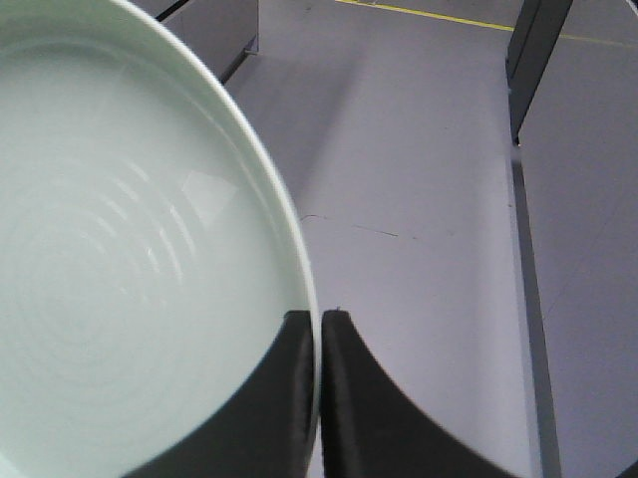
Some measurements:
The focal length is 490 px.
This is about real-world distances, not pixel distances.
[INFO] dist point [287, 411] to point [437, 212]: 66.4 inches
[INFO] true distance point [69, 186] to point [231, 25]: 83.9 inches
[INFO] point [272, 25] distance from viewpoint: 110.2 inches
